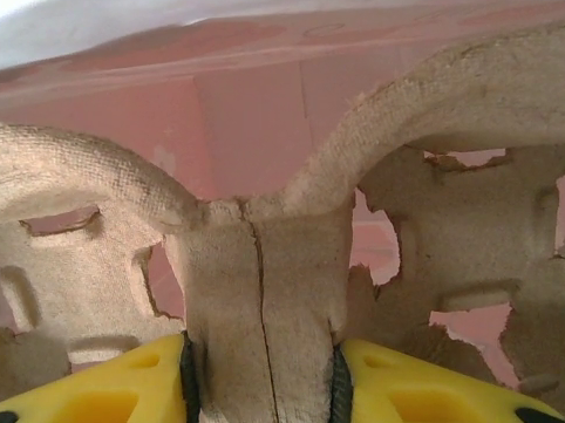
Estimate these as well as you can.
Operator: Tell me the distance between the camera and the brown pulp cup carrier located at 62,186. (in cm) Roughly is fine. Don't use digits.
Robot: eight centimetres
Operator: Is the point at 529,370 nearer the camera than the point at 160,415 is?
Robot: nope
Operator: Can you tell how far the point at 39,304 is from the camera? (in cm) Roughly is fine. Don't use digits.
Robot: twelve centimetres
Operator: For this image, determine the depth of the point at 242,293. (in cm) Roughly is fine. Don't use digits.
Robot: eight centimetres
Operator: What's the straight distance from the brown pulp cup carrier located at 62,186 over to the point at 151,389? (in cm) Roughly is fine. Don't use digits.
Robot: four centimetres
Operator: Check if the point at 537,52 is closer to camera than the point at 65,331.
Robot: yep
